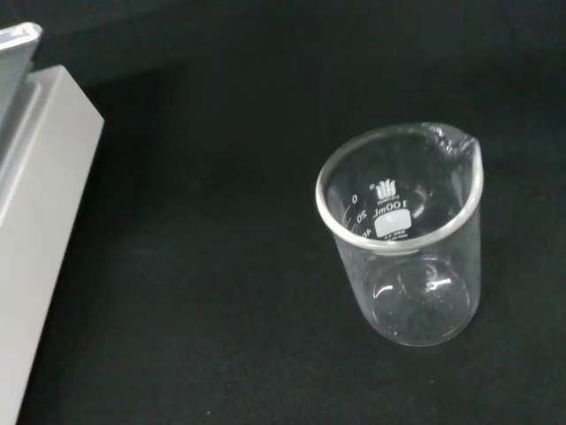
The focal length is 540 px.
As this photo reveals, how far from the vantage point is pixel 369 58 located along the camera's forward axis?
1.112ft

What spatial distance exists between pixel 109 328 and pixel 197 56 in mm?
215

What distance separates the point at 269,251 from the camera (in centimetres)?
26.8

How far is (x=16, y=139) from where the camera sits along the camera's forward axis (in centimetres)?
28.1

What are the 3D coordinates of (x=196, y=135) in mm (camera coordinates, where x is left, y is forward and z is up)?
(56, 339, 49)

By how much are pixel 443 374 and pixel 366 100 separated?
16.7 centimetres

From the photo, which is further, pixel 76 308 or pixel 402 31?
pixel 402 31

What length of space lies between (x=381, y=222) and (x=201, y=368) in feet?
0.33

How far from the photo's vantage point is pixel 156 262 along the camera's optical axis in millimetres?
284

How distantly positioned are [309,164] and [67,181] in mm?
139

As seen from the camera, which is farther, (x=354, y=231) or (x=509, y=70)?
(x=509, y=70)

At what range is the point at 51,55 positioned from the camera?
45.6 cm

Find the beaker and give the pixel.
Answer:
[402,239]

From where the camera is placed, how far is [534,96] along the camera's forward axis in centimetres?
28.3

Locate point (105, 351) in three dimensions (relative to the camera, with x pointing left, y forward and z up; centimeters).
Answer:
(8.5, 25.8, -6.5)

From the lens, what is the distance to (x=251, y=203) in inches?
11.46

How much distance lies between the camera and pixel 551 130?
0.27m

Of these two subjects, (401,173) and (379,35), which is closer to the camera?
(401,173)
